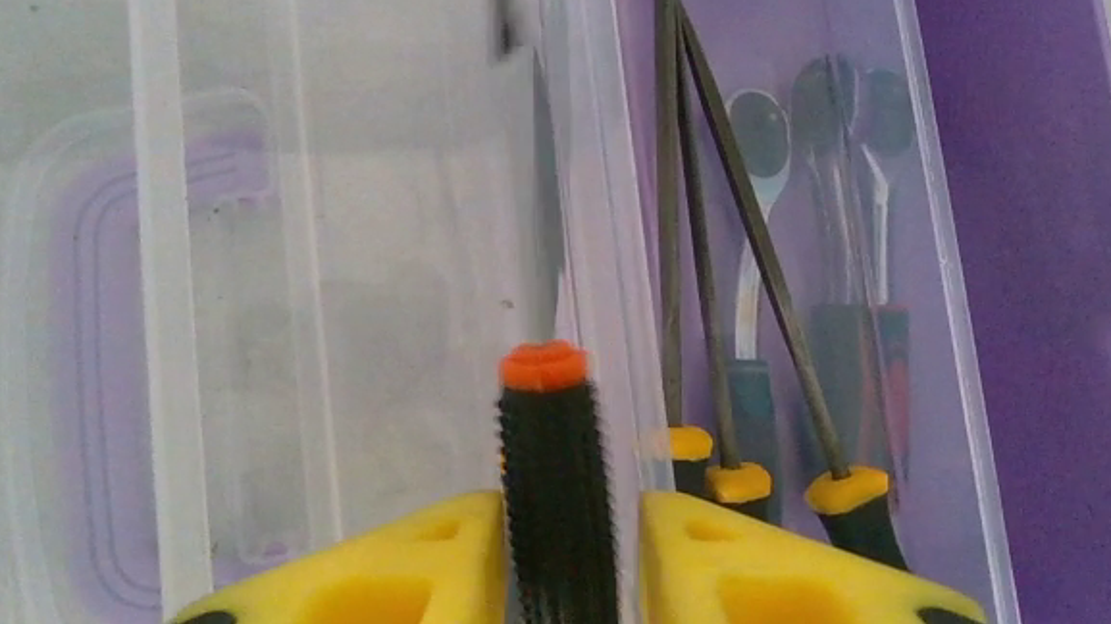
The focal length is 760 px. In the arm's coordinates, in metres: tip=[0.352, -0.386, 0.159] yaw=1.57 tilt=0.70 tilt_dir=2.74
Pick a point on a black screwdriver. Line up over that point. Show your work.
Black screwdriver: pixel (555, 459)
Spot straight below the gripper: (573, 535)
Offset right in the picture: about -0.003 m
Offset up in the picture: about 0.009 m
Picture right, in the arm's axes = (cos(yaw), sin(yaw)) = (cos(1.57), sin(1.57)) = (0.001, 1.000)
Picture up, in the arm's axes = (-sin(yaw), cos(yaw)) = (-1.000, 0.001)
Move = offset right * picture right + offset up * picture up = -0.003 * (0.001, 1.000) + 0.009 * (-1.000, 0.001) = (-0.009, -0.003) m
New position = tip + move = (0.352, -0.386) + (-0.009, -0.003) = (0.343, -0.389) m
Length of the move = sqrt((-0.009)^2 + (-0.003)^2) = 0.009 m
Lined up to begin with (within 0.02 m)? 0.009 < 0.02, so yes
